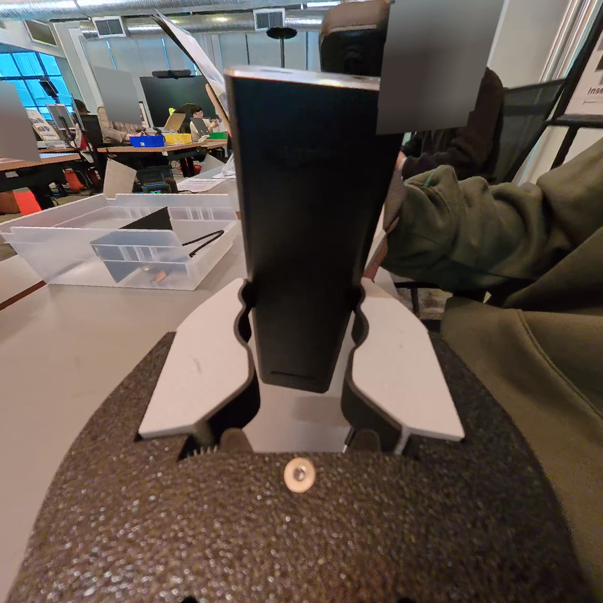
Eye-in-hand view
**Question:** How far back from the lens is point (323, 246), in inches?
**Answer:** about 3.5 inches

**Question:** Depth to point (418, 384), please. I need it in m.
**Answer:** about 0.071 metres

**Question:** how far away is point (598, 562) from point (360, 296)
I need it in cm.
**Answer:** about 20.3 centimetres

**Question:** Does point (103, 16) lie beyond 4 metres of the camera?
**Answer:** yes

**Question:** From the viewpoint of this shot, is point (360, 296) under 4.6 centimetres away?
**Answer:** no

